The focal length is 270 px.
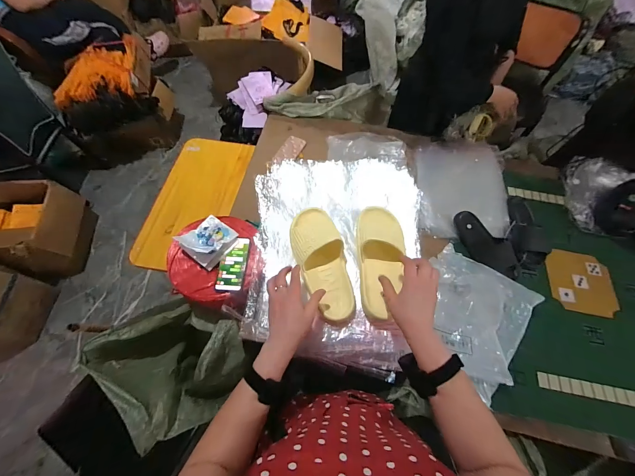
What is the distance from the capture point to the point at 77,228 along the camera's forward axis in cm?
162.3

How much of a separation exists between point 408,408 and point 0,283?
5.970ft

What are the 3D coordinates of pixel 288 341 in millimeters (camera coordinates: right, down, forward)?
(-50, 175, 464)

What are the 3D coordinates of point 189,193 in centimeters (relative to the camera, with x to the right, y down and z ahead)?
(-49.4, -17.3, 106.3)

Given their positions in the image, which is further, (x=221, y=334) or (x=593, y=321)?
(x=593, y=321)

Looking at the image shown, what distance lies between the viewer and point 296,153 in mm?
1148

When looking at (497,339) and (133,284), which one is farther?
(133,284)

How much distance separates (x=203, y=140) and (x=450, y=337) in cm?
121.8

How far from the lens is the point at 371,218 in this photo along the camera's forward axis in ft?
2.117

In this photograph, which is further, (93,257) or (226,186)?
(93,257)

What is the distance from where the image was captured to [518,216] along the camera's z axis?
3.452 feet

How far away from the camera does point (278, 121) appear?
120.1 cm

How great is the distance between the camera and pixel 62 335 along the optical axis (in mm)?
1450

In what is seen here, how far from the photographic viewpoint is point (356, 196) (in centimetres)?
70.0

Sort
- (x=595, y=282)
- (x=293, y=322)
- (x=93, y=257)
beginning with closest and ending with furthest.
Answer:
1. (x=293, y=322)
2. (x=595, y=282)
3. (x=93, y=257)

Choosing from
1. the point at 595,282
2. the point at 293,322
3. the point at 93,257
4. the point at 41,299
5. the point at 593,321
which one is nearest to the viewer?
the point at 293,322

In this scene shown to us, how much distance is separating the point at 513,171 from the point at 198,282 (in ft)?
4.957

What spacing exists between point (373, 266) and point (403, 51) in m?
2.108

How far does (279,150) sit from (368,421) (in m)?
1.004

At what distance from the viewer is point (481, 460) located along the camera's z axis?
37.3cm

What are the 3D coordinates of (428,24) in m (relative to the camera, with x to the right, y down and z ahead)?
(0.395, -0.761, 0.978)

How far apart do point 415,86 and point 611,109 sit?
0.840 m

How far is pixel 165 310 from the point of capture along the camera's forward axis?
905 millimetres
